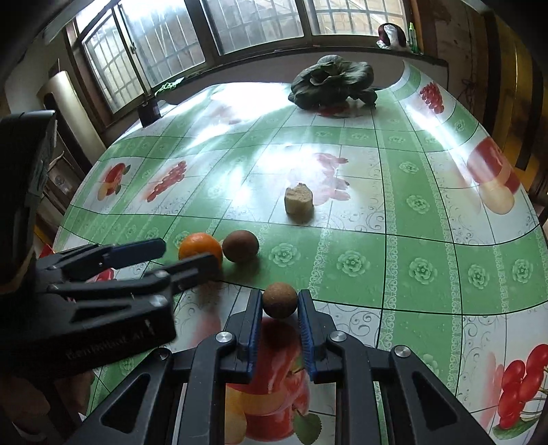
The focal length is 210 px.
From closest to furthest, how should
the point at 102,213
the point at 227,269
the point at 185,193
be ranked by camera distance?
the point at 227,269 → the point at 185,193 → the point at 102,213

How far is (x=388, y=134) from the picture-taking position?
0.230 meters

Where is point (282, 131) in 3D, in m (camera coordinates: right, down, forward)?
(0.009, -0.166, 0.283)

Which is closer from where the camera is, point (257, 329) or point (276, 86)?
point (257, 329)

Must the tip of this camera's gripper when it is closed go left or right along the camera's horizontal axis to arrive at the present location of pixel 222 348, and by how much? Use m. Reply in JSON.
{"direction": "left", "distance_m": 0.021}

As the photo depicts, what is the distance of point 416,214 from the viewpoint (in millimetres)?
148

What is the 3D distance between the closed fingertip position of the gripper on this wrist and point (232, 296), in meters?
0.035

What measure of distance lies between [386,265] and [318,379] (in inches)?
3.74

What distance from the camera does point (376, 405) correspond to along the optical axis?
4.2 centimetres

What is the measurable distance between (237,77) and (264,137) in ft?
3.496

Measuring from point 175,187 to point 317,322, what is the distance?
0.252 meters

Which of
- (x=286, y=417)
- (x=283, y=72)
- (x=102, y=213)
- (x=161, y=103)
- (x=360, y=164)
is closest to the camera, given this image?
(x=286, y=417)

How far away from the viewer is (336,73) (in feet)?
0.916

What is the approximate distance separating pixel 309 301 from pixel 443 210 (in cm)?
14.8

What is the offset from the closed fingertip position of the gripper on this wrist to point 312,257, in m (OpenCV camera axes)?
(0.025, -0.027, 0.019)

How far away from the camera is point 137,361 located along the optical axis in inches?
4.79

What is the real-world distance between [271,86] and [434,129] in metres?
0.382

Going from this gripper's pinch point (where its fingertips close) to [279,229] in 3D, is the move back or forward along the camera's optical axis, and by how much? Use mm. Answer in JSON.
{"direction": "forward", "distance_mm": 41}

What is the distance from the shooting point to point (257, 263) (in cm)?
15.5

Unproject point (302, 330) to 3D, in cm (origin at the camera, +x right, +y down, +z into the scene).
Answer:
(1.3, 4.2, 9.6)

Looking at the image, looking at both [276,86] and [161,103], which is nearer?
[276,86]

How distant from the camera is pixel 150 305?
0.222 ft

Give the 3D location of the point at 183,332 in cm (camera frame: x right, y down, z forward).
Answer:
(-6.7, 6.5, 13.3)

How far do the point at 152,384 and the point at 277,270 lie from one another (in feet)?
0.363

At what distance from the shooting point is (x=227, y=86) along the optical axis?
16.31 inches

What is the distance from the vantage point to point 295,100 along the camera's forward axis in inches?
13.09
